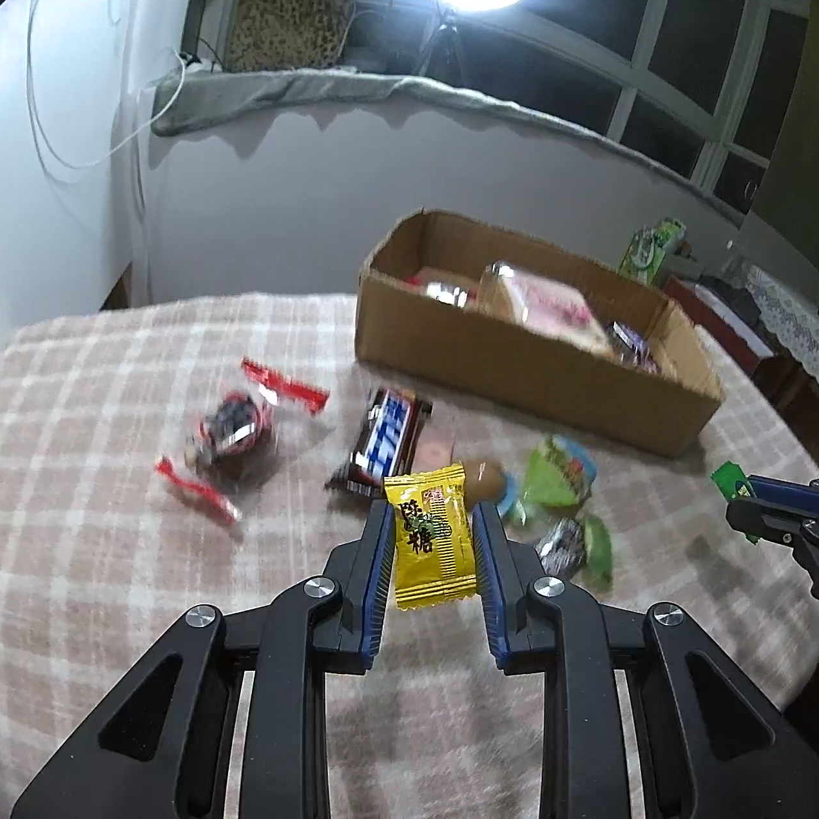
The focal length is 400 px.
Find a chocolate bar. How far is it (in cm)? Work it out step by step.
Position in the image: (387, 436)
Edge pixels: (358, 434), (413, 461)
Apparent size = √((413 - 358)² + (461 - 434)²) = 61 px
Actual size ≈ 3.0 cm
Depth = focal length × actual size / apparent size = 400 × 3.0 / 61 = 19.7 cm
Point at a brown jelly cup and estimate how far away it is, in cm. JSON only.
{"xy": [484, 478], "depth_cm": 19.8}
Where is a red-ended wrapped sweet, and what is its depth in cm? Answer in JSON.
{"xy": [229, 430], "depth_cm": 17.0}
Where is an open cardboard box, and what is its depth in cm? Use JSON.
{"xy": [506, 372], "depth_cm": 23.9}
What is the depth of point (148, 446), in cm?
17.8
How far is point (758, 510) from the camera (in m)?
0.14
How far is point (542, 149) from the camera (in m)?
0.64
